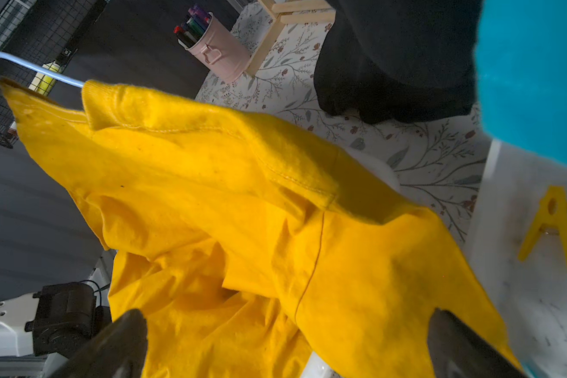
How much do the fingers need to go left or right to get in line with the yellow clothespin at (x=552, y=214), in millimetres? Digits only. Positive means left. -191
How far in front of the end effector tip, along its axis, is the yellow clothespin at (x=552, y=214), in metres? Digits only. 0.114
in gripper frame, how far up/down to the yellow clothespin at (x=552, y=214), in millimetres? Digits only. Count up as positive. -40
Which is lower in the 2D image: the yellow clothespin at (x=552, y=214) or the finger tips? the finger tips
